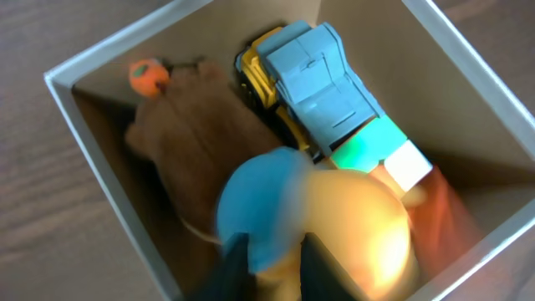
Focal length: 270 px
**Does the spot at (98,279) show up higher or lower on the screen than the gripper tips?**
lower

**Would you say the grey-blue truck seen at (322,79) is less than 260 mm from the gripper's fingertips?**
yes

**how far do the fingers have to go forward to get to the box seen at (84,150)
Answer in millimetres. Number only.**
39

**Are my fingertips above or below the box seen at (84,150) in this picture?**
below

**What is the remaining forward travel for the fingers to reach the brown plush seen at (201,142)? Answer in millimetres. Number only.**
50

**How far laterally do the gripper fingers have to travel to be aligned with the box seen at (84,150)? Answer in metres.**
left by 0.083

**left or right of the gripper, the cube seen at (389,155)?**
right

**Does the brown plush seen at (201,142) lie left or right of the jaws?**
left

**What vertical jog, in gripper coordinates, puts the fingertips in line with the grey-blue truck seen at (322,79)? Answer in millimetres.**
up by 38

